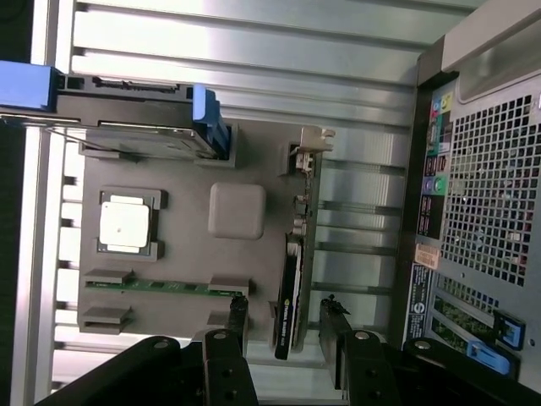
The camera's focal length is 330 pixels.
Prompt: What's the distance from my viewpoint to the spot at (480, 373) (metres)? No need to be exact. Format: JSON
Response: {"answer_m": 0.08}

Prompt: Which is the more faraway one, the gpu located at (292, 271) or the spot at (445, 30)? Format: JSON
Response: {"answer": "spot at (445, 30)"}

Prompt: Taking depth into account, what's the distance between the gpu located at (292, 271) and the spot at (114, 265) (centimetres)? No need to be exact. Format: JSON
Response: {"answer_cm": 17}

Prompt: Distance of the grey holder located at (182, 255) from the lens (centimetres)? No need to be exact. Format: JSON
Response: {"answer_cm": 31}

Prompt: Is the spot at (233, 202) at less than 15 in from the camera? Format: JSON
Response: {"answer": true}

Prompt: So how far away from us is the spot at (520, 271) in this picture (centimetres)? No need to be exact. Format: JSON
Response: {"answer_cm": 19}

